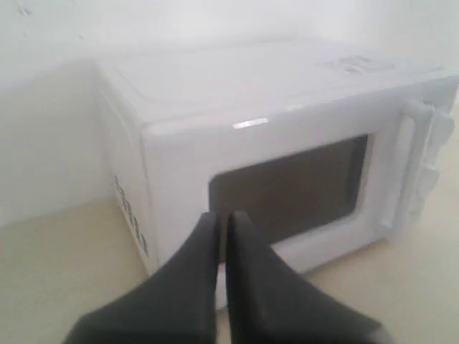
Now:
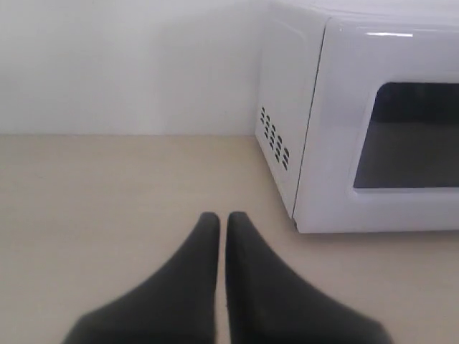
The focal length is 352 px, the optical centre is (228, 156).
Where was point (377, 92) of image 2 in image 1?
[208, 183]
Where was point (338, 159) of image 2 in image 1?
hidden
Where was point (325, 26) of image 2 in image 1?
[141, 134]
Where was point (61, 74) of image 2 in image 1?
out of view
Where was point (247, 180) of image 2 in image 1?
[114, 262]
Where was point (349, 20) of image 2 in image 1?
[163, 129]
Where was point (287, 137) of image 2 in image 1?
[140, 224]
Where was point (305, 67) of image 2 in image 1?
[136, 164]
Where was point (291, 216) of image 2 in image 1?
hidden
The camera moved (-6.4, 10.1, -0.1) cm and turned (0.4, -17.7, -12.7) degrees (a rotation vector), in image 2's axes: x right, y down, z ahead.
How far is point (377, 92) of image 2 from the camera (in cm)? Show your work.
Same point in image 1: (208, 183)
Lens distortion: small
Corrected for the turn = (208, 183) rotated by (-0.4, 17.7, 12.7) degrees = (312, 193)
Parallax in y = 193 - 92 = 101 px
Pixels from centre = 193 - 156 = 37 px
Depth = (focal length * move down - pixels from centre * move ahead) / parallax = (352 * 10.1 - 37 * (-0.1)) / 101 = (3555.2 - (-3.7)) / 101 = 3558.9 / 101 = 35.2 cm
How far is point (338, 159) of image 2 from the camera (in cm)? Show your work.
Same point in image 1: hidden, so can't triangulate
Estimated depth: about 38.0 cm
